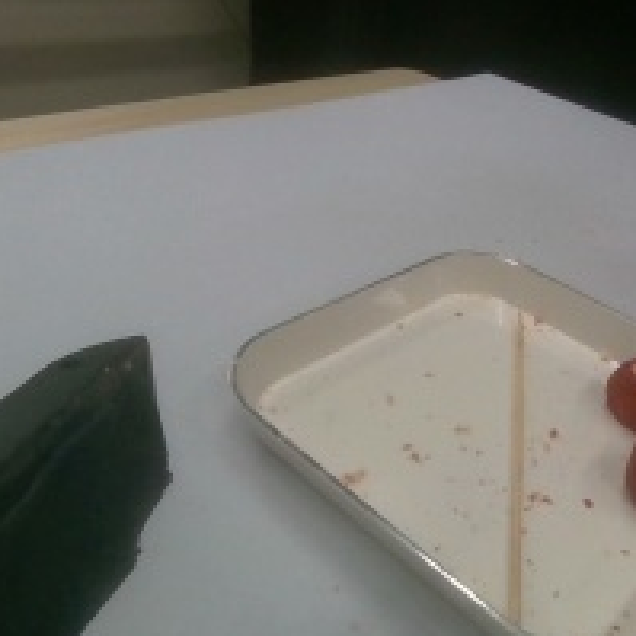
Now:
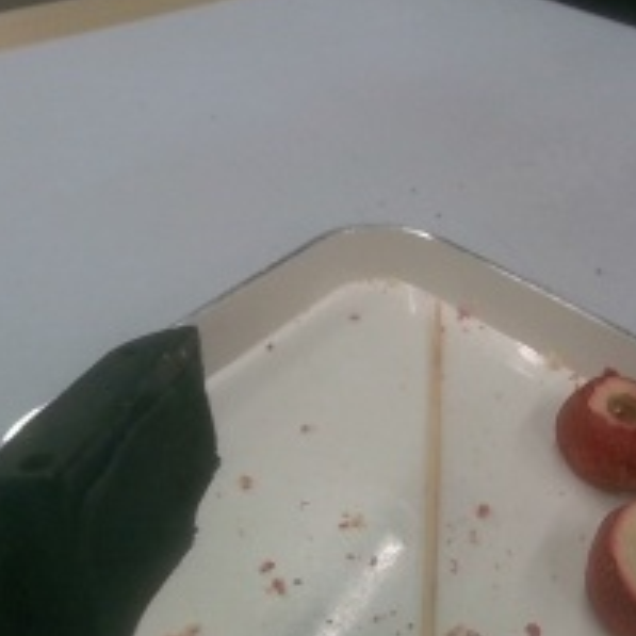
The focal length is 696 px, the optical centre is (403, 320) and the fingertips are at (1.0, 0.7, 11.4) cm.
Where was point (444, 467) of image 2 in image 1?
[526, 407]
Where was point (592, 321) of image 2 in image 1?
out of view
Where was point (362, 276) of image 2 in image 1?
[463, 290]
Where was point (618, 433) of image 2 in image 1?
out of view
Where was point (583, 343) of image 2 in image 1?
[628, 339]
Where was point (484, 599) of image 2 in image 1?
[554, 481]
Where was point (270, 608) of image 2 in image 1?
[410, 468]
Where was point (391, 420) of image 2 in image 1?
[488, 377]
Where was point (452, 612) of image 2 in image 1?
[532, 485]
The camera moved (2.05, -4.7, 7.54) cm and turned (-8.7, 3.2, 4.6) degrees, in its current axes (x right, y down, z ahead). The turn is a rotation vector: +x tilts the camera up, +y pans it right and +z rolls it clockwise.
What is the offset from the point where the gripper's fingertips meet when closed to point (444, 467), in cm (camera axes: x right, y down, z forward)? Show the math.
In image 1: (526, 407)
Lens distortion: small
Without the rotation = (526, 407) rotated by (8.7, -3.2, -4.6) degrees = (488, 292)
Disparity in y = 292 - 467 = -175 px
Pixels from centre = 292 - 320 = -28 px
Depth = (focal length * move down - pixels from centre * move ahead) / disparity = (696 * (-4.7) - (-28) * 7.54) / (-175) = (-3271.2 - (-211.12)) / (-175) = -3060.08 / (-175) = 17.5 cm
Right of the camera = (x - centre x) * depth / focal length = (444 - 403) * 17.5 / 696 = 1.0 cm
Down from the camera = (y - centre y) * depth / focal length = (467 - 320) * 17.5 / 696 = 3.7 cm
Offset = (right, down, depth) - fingertips = (1.0, 3.7, 17.5) - (1.0, 0.7, 11.4) = (0.0, 3.0, 6.1) cm
Would the fingertips close on that exact spot? no
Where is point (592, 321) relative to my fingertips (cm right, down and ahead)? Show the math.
In image 1: out of view, so can't triangulate
Depth ~ 20.3 cm
Right of the camera = (x - centre x) * depth / focal length = (592 - 403) * 20.3 / 696 = 5.5 cm
Down from the camera = (y - centre y) * depth / focal length = (321 - 320) * 20.3 / 696 = 0.0 cm
Offset = (right, down, depth) - fingertips = (5.5, 0.0, 20.3) - (1.0, 0.7, 11.4) = (4.5, -0.7, 8.9) cm
Would the fingertips close on that exact spot? no
